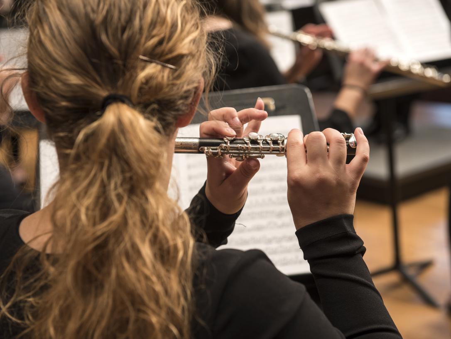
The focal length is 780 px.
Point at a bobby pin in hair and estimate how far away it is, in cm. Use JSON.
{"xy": [158, 62], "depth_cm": 88.5}
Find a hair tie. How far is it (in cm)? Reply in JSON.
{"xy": [115, 100], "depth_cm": 86.5}
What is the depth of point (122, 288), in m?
0.848
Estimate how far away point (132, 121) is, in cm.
85.1
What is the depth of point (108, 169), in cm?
86.3
